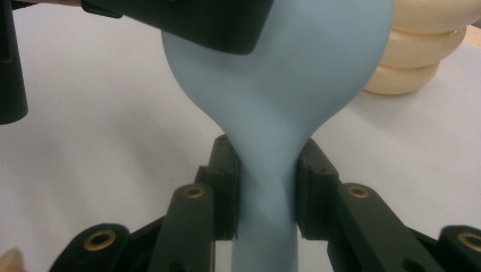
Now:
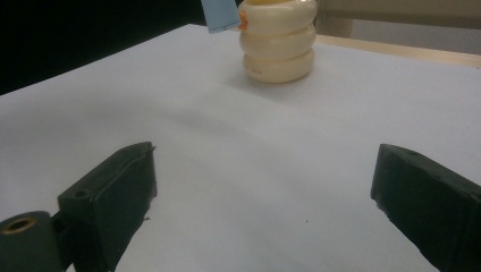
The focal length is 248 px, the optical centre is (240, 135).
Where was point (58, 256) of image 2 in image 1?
on the gripper
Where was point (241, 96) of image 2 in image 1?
hidden
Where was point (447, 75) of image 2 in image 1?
out of view
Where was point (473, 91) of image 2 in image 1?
out of view
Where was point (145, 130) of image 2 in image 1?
[192, 144]
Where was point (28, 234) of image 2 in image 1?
on the gripper
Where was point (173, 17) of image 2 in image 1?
out of view
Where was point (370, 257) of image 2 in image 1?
out of view
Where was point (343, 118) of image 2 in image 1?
[475, 186]
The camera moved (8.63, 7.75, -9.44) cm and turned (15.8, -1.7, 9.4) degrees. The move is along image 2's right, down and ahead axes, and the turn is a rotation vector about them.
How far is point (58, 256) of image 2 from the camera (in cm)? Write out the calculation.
Same point in image 1: it moves with the camera, so can't triangulate
Depth ≈ 5.3 cm
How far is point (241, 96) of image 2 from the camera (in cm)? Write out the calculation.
Same point in image 1: hidden, so can't triangulate
Depth ≈ 32.8 cm
